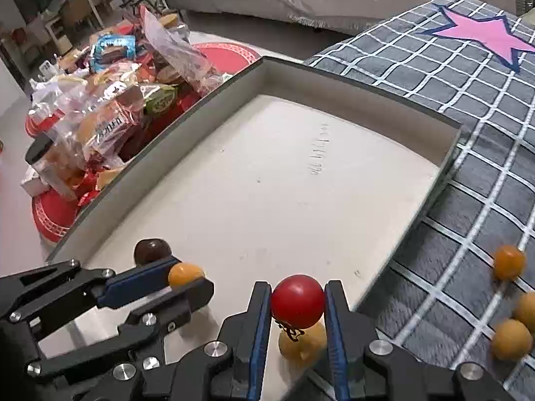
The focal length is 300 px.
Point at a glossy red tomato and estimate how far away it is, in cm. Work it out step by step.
Location: (299, 297)
Opposite edges: (298, 275), (298, 329)
Size in the image = 329 - 275 = 54 px
True size ≈ 2.1 cm
Depth = focal length · true size / size in the image = 300 · 2.1 / 54 = 11.7 cm
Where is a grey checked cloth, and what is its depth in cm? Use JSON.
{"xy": [439, 269], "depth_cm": 17.9}
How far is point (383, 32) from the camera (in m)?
0.351
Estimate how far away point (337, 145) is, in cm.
24.4
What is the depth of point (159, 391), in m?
0.062
